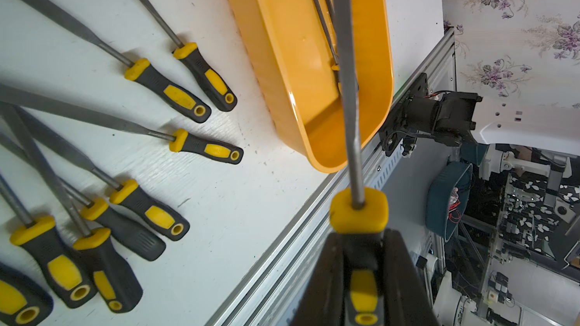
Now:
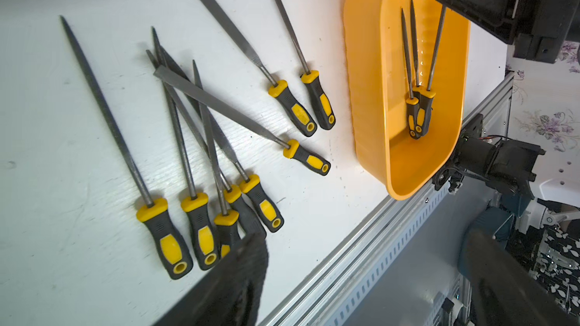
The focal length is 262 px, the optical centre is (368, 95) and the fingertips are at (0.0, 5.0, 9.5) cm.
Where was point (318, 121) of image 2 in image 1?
[213, 102]
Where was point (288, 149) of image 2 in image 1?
[173, 142]
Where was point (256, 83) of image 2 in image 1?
[101, 66]
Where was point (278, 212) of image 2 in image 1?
[178, 216]
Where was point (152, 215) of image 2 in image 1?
out of view
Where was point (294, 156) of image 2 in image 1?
[183, 148]
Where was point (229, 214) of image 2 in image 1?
[95, 234]
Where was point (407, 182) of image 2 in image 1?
[342, 152]
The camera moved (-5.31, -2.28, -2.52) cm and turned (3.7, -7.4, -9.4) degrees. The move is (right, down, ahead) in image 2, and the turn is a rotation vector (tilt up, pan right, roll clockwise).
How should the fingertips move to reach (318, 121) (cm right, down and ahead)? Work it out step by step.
In image 1: (213, 102)
Lens distortion: small
Corrected for the turn = (213, 102) rotated by (-3.7, 7.4, 9.4) degrees = (255, 97)
Parallax in x = 255 - 318 = -63 px
Pixels from centre = 255 - 368 = -113 px
Depth = (focal length * move right - pixels from centre * move ahead) / parallax = (262 * (-5.31) - (-113) * (-2.52)) / (-63) = (-1391.22 - 284.76) / (-63) = -1675.98 / (-63) = 26.6 cm
Right of the camera: about -5.1 cm
Down from the camera: about 2.4 cm
Offset = (right, down, depth) - fingertips = (-5.1, 2.4, 26.6) - (0.0, 5.0, 9.5) = (-5.1, -2.6, 17.1) cm
If I closed now, would that point be between the fingertips? no
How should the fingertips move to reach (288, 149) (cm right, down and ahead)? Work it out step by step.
In image 1: (173, 142)
Lens distortion: small
Corrected for the turn = (173, 142) rotated by (-3.7, 7.4, 9.4) degrees = (214, 127)
Parallax in x = 214 - 288 = -74 px
Pixels from centre = 214 - 368 = -154 px
Depth = (focal length * move right - pixels from centre * move ahead) / parallax = (262 * (-5.31) - (-154) * (-2.52)) / (-74) = (-1391.22 - 388.08) / (-74) = -1779.3 / (-74) = 24.0 cm
Right of the camera: about -7.4 cm
Down from the camera: about 4.7 cm
Offset = (right, down, depth) - fingertips = (-7.4, 4.7, 24.0) - (0.0, 5.0, 9.5) = (-7.4, -0.3, 14.5) cm
If I closed now, would that point be between the fingertips? no
